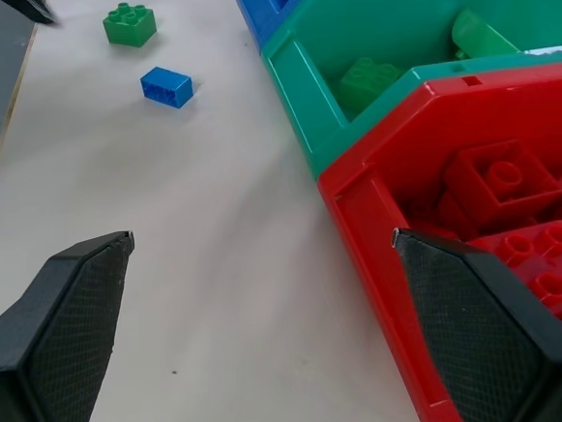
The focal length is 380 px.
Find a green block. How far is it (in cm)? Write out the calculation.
Location: (131, 25)
Edge pixels: (103, 25), (156, 25)
Apparent size = 156 − 103 = 53 px
True size ≈ 4.3 cm
Depth = focal length × true size ÷ apparent size = 380 × 4.3 ÷ 53 = 30.8 cm
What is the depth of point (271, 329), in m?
0.176
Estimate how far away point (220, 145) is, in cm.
25.0
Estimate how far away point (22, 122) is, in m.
0.260
